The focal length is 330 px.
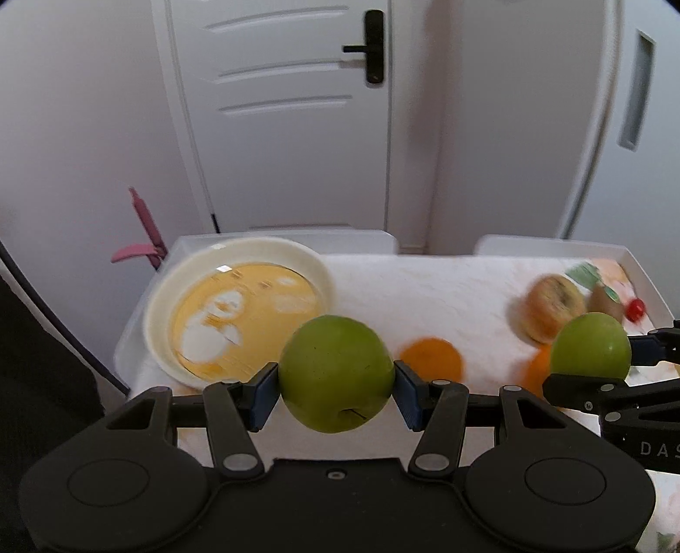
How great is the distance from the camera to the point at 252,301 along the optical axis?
33.8cm

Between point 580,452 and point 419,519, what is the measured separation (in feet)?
0.139

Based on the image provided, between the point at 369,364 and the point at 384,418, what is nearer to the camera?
the point at 369,364

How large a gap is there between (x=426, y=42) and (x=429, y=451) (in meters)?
1.180

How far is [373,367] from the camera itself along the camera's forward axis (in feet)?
0.398

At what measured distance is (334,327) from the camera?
0.133m

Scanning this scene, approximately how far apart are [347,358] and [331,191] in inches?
48.18

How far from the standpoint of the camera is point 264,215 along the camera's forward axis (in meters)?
1.372

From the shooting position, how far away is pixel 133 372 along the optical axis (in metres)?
0.259

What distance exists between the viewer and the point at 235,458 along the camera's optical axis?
59 millimetres

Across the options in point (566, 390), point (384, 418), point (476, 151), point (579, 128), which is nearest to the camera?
point (566, 390)

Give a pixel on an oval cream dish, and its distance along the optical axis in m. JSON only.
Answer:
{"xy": [237, 307], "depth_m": 0.331}

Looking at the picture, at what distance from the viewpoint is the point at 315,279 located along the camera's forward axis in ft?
1.137

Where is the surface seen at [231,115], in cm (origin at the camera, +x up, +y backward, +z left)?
(60.9, -105.8, 40.0)

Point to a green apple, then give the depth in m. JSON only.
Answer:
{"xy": [337, 374], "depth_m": 0.117}

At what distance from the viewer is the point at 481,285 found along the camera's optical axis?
0.355m

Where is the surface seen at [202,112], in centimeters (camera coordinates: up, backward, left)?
(63.1, -103.9, 51.6)

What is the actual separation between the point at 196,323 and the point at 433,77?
1.086 meters

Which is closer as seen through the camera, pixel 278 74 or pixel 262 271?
pixel 262 271
